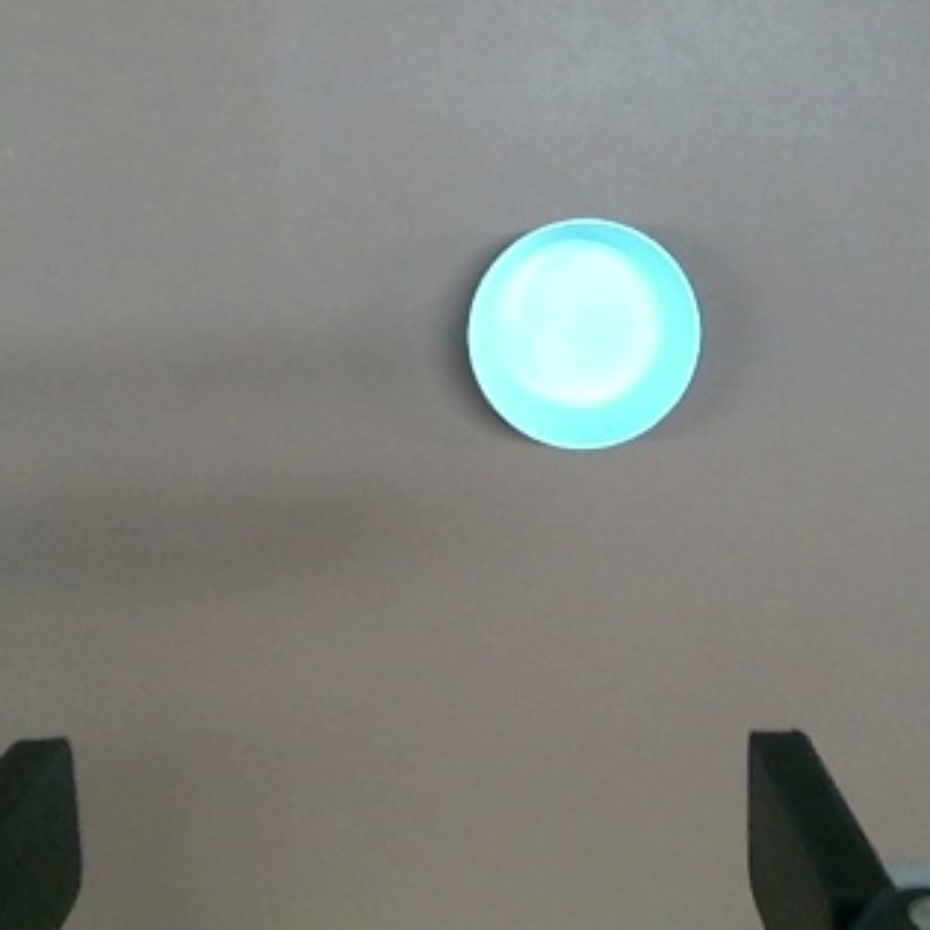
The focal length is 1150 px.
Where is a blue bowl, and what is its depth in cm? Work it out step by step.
Pixel: (583, 317)
Edge pixels: (467, 333), (698, 333)
Size in pixels = 698 - 467 = 231 px
Actual size ≈ 12.2 cm
Depth = focal length * actual size / size in pixels = 1150 * 12.2 / 231 = 60.7 cm
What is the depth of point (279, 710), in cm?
65.9
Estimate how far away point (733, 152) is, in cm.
61.7
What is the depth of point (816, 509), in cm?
64.7
